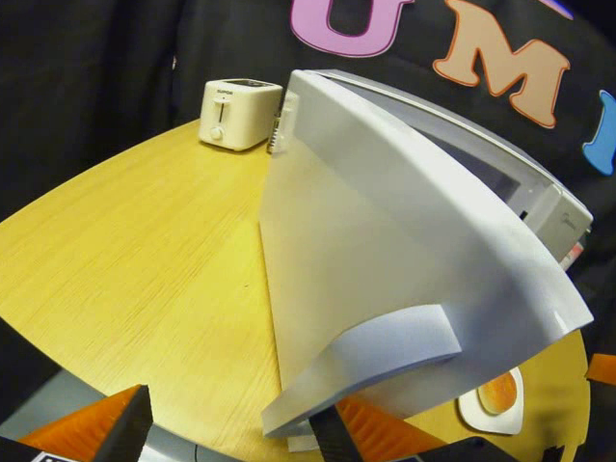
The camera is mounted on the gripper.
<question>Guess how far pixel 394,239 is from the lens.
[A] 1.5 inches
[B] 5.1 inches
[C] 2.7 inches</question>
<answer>B</answer>
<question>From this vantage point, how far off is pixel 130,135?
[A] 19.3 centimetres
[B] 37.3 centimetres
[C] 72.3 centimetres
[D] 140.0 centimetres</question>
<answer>C</answer>
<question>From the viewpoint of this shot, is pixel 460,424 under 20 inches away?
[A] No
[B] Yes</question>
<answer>B</answer>
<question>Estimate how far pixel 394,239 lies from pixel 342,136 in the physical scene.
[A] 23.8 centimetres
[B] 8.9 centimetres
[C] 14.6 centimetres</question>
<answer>B</answer>
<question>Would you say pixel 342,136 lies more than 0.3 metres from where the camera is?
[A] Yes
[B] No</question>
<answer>B</answer>
